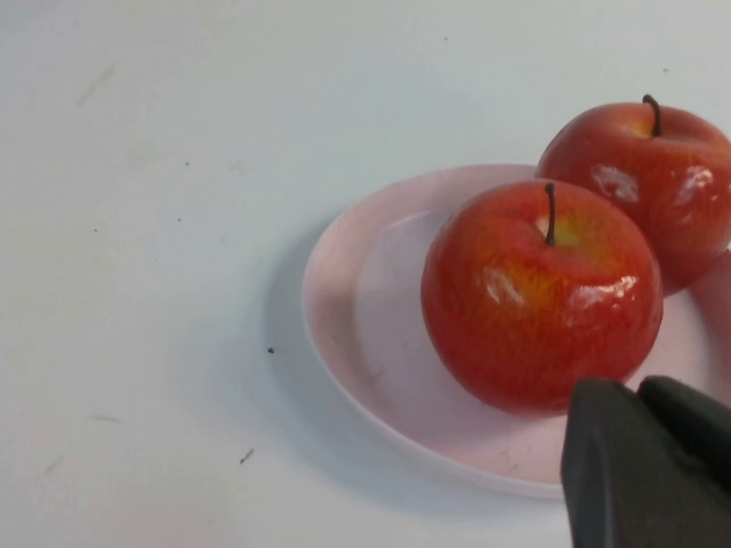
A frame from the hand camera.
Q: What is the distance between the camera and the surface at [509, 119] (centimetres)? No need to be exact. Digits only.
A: 42
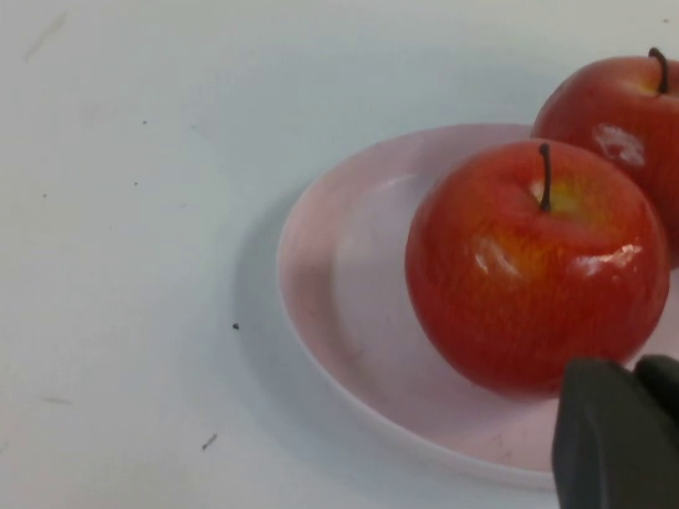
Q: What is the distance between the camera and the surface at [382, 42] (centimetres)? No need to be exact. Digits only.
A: 45
